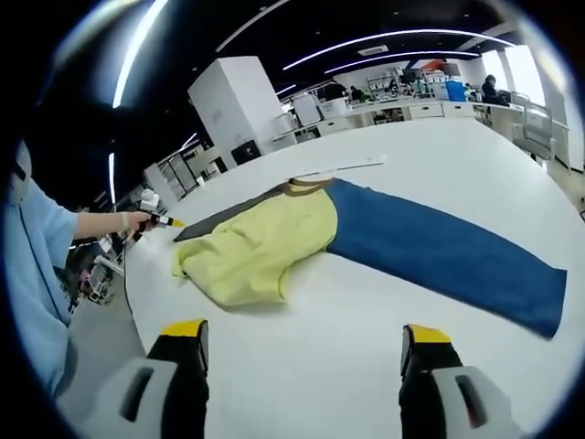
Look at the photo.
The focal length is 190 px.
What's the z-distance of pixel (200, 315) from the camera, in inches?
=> 9.3
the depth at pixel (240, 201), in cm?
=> 58.6
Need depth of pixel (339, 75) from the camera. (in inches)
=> 178.6
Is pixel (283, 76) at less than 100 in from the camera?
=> no
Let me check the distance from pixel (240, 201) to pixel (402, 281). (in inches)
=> 21.0
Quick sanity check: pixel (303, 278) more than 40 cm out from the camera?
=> no
